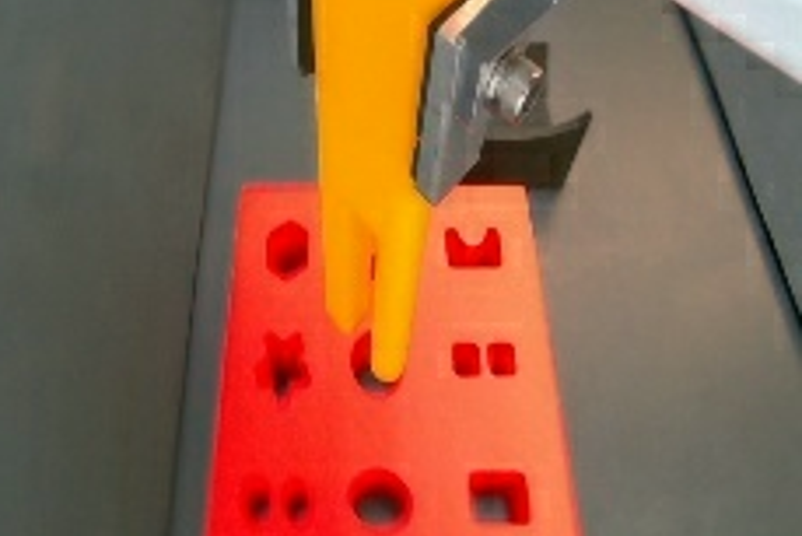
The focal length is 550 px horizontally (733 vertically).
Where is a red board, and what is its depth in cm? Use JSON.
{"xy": [446, 492], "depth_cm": 34.7}
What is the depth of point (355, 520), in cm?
34.2
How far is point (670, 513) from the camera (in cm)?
38.6
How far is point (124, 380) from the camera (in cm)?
38.7
